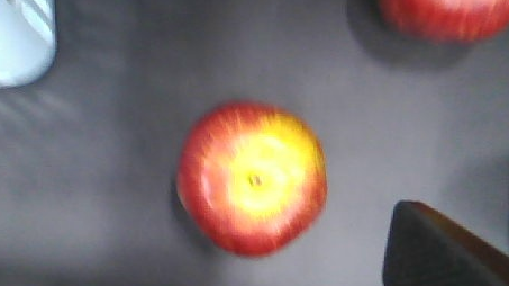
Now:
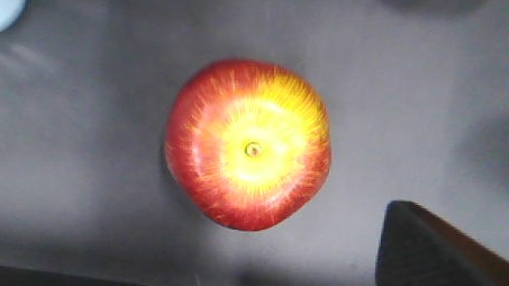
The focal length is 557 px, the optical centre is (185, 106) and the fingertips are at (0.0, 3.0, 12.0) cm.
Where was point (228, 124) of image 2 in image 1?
[235, 156]
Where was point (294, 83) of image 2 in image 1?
[293, 122]
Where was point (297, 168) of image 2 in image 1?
[296, 197]
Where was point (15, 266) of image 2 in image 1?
out of view
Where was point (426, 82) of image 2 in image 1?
[413, 129]
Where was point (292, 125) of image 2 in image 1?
[292, 158]
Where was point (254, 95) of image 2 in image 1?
[257, 131]
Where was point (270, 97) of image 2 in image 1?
[271, 133]
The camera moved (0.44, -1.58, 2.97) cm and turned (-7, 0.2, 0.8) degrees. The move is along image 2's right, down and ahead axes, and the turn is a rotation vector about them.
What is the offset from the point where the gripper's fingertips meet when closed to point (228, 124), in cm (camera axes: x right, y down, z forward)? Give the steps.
In image 1: (235, 156)
Lens distortion: small
With the camera's turn undone = (235, 156) rotated by (7, -0.2, -0.8) degrees = (233, 87)
Disparity in y = 87 − 124 = -37 px
Pixels from centre = 87 − 106 = -19 px
Depth = (focal length × move down − pixels from centre × move ahead) / disparity = (557 × (-1.58) − (-19) × 2.97) / (-37) = (-880.06 − (-56.43)) / (-37) = -823.63 / (-37) = 22.3 cm
Right of the camera = (x − centre x) × depth / focal length = (228 − 185) × 22.3 / 557 = 1.7 cm
Down from the camera = (y − centre y) × depth / focal length = (124 − 106) × 22.3 / 557 = 0.7 cm
Offset = (right, down, depth) − fingertips = (1.7, 0.7, 22.3) − (0.0, 3.0, 12.0) = (1.7, -2.3, 10.3) cm
If I closed now, would that point be between the fingertips? no
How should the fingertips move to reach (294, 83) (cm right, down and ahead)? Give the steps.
In image 1: (293, 122)
Lens distortion: small
With the camera's turn undone = (293, 122) rotated by (7, -0.2, -0.8) degrees = (291, 52)
Disparity in y = 52 − 83 = -31 px
Pixels from centre = 52 − 106 = -54 px
Depth = (focal length × move down − pixels from centre × move ahead) / disparity = (557 × (-1.58) − (-54) × 2.97) / (-31) = (-880.06 − (-160.38)) / (-31) = -719.68 / (-31) = 23.2 cm
Right of the camera = (x − centre x) × depth / focal length = (294 − 185) × 23.2 / 557 = 4.5 cm
Down from the camera = (y − centre y) × depth / focal length = (83 − 106) × 23.2 / 557 = -1.0 cm
Offset = (right, down, depth) − fingertips = (4.5, -1.0, 23.2) − (0.0, 3.0, 12.0) = (4.5, -4.0, 11.2) cm
If I closed now, would that point be between the fingertips? no
